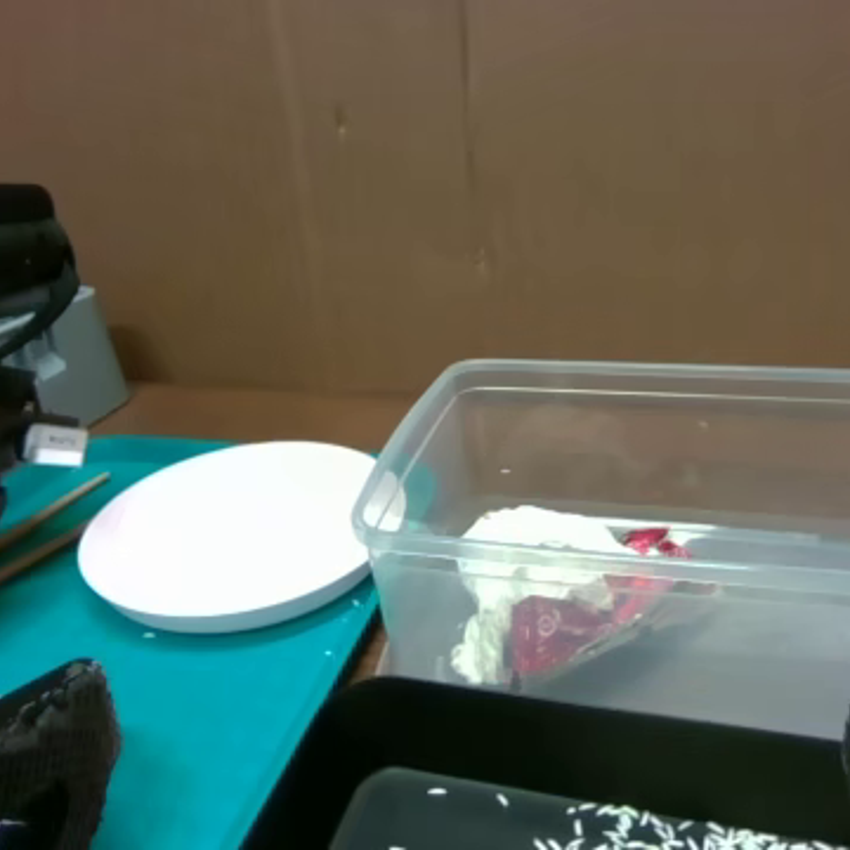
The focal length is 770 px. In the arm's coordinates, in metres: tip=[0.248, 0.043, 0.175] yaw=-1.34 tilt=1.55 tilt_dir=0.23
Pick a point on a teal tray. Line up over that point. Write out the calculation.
Teal tray: pixel (218, 695)
Where the gripper would land: below the picture
Gap right in the picture ≈ -0.129 m
Gap up in the picture ≈ 0.193 m
Picture right, in the arm's axes = (cos(yaw), sin(yaw)) = (cos(-1.34), sin(-1.34)) = (0.229, -0.973)
Picture up, in the arm's axes = (-sin(yaw), cos(yaw)) = (0.973, 0.229)
Move = gap right × picture right + gap up × picture up = -0.129 × (0.229, -0.973) + 0.193 × (0.973, 0.229) = (0.158, 0.170) m
New position = tip + move = (0.248, 0.043) + (0.158, 0.170) = (0.406, 0.213) m
Distance to move = √(0.158² + 0.170²) = 0.232 m
Lined up to begin with (within 0.02 m)? 0.232 ≥ 0.02, so no
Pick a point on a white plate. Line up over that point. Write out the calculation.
White plate: pixel (225, 551)
Where the gripper would land: below the picture
Gap right in the picture ≈ -0.157 m
Gap up in the picture ≈ 0.301 m
Picture right, in the arm's axes = (cos(yaw), sin(yaw)) = (cos(-1.34), sin(-1.34)) = (0.229, -0.973)
Picture up, in the arm's axes = (-sin(yaw), cos(yaw)) = (0.973, 0.229)
Move = gap right × picture right + gap up × picture up = -0.157 × (0.229, -0.973) + 0.301 × (0.973, 0.229) = (0.257, 0.222) m
New position = tip + move = (0.248, 0.043) + (0.257, 0.222) = (0.505, 0.265) m
Distance to move = √(0.257² + 0.222²) = 0.340 m
Lined up to begin with (within 0.02 m)? 0.340 ≥ 0.02, so no
